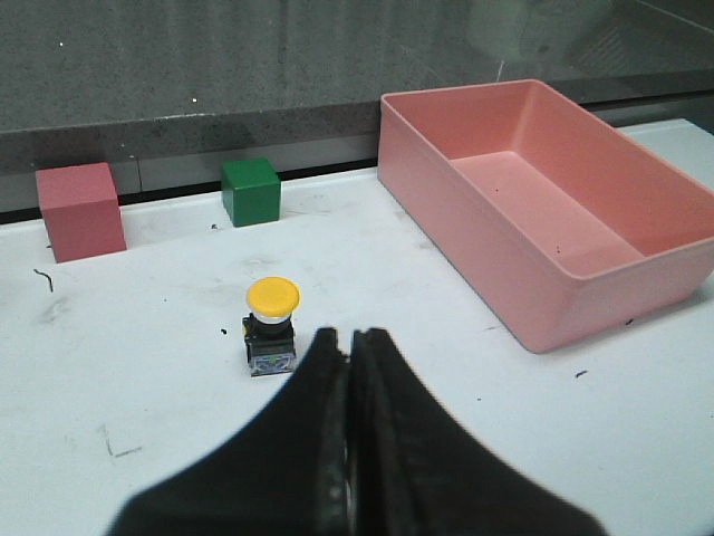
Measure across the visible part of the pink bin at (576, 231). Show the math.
True span: about 32.0 cm
Edges: (458, 87), (653, 309)
Span in pixels = sqrt((653 - 458)^2 + (309 - 87)^2) = 295 px
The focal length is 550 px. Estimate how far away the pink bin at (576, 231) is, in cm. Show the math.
Distance = focal length * true span / span in pixels = 550 * 32.0 / 295 = 59.7 cm
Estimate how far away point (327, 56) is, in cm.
69.5
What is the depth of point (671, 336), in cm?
51.8
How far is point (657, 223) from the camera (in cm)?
59.5
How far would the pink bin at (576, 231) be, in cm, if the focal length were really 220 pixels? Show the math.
Distance = focal length * true span / span in pixels = 220 * 32.0 / 295 = 23.9 cm
